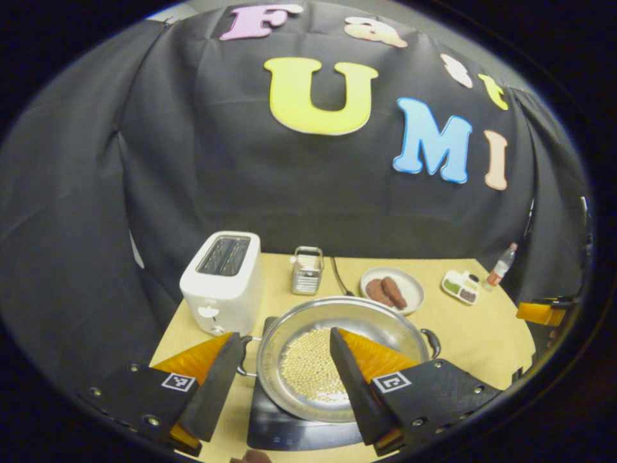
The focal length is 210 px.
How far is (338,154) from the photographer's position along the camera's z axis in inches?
22.58

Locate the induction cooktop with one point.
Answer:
(287, 431)

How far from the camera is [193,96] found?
412mm

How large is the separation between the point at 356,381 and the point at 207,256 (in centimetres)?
39.5

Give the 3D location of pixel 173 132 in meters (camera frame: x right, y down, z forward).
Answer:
(-0.399, -0.351, 0.457)

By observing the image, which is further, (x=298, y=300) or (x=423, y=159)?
(x=423, y=159)

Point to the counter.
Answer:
[480,334]

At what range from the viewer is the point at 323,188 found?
2.050 ft

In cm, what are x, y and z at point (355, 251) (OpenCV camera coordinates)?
(17.9, 8.5, 75.6)

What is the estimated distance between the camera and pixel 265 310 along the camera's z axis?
0.47 meters

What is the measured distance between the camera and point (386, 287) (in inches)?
22.08

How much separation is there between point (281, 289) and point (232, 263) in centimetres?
21.2

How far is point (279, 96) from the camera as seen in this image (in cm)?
46.1

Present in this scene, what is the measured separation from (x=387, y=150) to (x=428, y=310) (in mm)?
577

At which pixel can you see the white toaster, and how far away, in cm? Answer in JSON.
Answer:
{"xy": [223, 280], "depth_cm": 33.0}

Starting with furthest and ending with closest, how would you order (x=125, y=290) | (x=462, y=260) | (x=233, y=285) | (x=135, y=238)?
1. (x=462, y=260)
2. (x=135, y=238)
3. (x=125, y=290)
4. (x=233, y=285)

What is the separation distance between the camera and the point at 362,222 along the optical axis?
697mm

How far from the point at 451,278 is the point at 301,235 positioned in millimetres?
617

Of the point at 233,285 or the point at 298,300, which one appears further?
the point at 298,300

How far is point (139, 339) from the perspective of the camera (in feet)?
1.53
